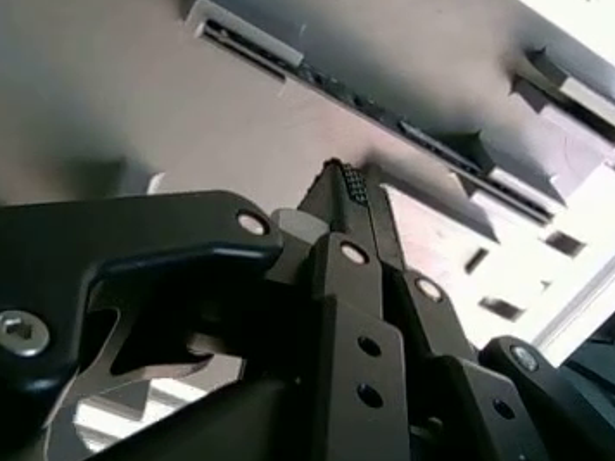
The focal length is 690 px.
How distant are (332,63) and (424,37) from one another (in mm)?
31

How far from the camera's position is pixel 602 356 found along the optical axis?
4.309 feet

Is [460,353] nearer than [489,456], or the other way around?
[489,456]

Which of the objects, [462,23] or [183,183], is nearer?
[462,23]

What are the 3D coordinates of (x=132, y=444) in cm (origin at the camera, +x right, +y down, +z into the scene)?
(-1.9, 2.3, 7.3)

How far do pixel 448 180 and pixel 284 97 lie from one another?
69 millimetres

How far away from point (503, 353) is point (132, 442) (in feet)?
0.232

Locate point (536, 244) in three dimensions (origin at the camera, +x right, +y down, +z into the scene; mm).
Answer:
(94, 6, 283)

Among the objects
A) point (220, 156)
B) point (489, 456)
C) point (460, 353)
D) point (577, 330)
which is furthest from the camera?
point (577, 330)

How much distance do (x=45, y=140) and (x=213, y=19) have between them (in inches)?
3.31

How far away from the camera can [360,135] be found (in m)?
0.247

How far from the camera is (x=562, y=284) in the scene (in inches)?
11.60

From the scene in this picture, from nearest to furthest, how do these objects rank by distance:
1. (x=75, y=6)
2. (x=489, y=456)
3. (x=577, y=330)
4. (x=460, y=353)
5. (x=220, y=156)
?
(x=489, y=456)
(x=460, y=353)
(x=75, y=6)
(x=220, y=156)
(x=577, y=330)

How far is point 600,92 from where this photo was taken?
0.789 feet

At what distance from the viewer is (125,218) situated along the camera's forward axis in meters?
0.103

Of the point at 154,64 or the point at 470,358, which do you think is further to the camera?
the point at 154,64

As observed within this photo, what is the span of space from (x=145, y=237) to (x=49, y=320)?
0.083 feet

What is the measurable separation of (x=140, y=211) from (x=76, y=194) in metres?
0.160

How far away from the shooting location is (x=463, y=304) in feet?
0.953

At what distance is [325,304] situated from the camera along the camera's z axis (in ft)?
0.330

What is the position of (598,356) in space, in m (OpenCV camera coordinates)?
(0.559, 0.243, 1.313)

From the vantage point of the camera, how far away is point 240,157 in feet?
0.816

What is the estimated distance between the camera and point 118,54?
0.744 ft
